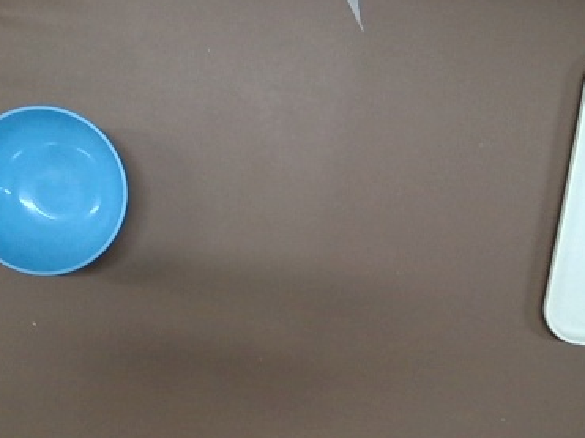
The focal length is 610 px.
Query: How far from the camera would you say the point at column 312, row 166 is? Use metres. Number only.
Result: 0.545
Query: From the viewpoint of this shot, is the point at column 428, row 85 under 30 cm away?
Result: no
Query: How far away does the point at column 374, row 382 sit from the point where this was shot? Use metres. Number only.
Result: 0.568
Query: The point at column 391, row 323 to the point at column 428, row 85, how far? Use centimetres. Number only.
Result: 21.4
